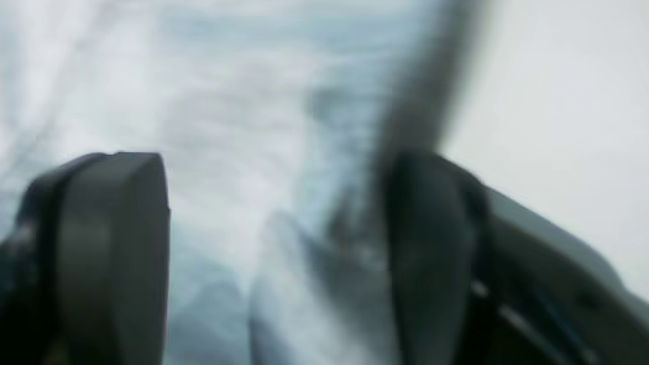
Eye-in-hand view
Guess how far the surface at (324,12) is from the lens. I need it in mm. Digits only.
141
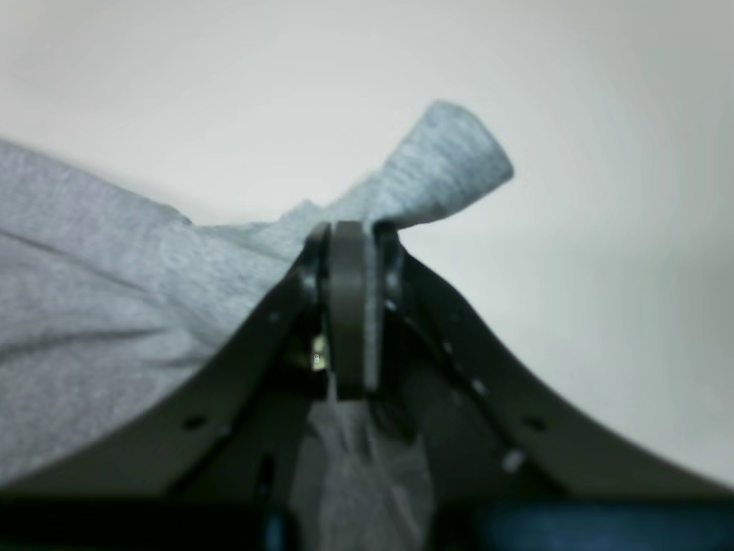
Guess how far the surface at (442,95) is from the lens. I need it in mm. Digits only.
251
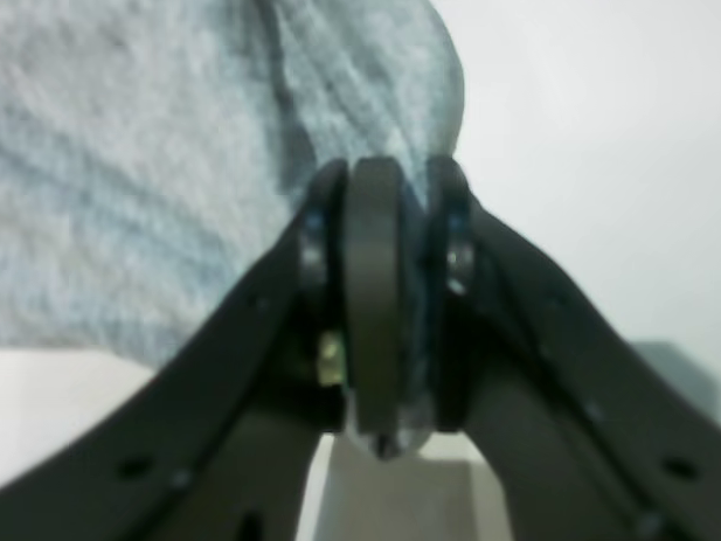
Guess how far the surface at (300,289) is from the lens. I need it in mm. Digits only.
89
